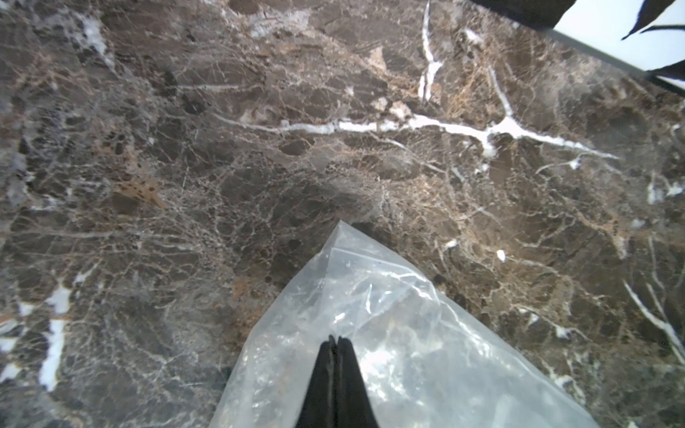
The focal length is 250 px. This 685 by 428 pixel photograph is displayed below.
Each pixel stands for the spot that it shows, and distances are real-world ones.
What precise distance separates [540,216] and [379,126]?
126 mm

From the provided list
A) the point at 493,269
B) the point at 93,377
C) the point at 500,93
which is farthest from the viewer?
the point at 500,93

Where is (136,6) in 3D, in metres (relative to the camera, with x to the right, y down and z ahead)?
(-0.111, -0.105, 0.129)

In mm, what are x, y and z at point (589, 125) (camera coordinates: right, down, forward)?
(191, -65, 204)

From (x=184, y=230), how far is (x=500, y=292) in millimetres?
184

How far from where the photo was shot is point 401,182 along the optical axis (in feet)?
0.513

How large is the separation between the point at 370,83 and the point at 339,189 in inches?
2.69

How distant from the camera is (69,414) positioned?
103 mm

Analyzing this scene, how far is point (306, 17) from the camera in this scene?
0.505 feet

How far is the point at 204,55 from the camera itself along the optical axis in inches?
5.32

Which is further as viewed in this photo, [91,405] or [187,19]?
[187,19]

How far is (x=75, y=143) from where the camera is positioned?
114 mm

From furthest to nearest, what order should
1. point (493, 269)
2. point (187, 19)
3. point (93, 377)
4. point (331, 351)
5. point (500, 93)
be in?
point (500, 93) > point (493, 269) > point (187, 19) > point (93, 377) > point (331, 351)

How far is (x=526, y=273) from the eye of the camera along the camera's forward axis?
171 mm

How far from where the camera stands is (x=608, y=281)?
0.616 ft

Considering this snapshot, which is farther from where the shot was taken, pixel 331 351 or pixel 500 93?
pixel 500 93

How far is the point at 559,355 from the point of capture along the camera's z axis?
0.555 feet

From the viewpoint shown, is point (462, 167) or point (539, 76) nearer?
point (462, 167)

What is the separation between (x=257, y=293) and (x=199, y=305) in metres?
0.027

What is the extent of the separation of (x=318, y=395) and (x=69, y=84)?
17.2 centimetres

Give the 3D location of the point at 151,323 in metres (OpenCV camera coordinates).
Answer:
(-0.088, 0.047, 0.114)

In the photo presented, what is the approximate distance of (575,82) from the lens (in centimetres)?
20.7

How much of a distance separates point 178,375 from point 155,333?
0.82 inches
